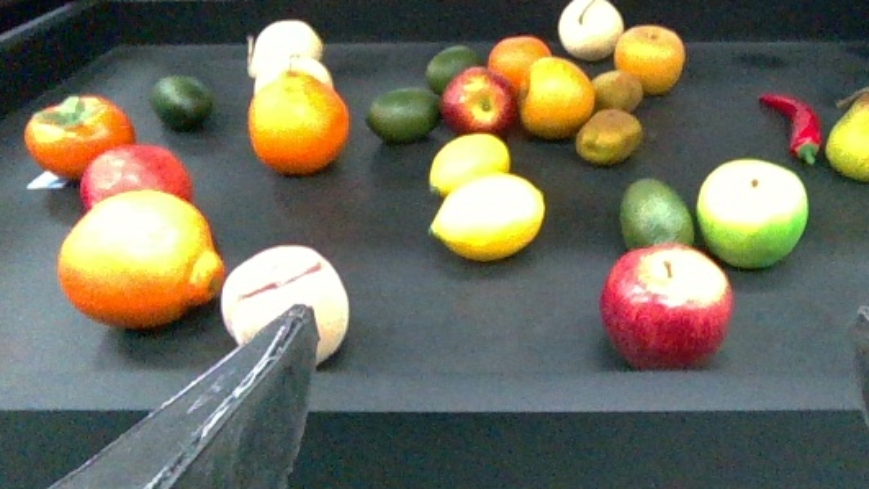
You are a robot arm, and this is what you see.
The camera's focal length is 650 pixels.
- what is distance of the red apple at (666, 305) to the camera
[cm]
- 39.2 cm
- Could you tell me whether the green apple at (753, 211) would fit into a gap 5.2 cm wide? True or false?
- False
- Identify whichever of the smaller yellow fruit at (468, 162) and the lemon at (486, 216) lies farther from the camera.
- The smaller yellow fruit
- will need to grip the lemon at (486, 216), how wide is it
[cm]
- 8.0 cm
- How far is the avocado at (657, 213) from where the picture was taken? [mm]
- 521 mm
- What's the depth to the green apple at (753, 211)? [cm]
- 49.9 cm
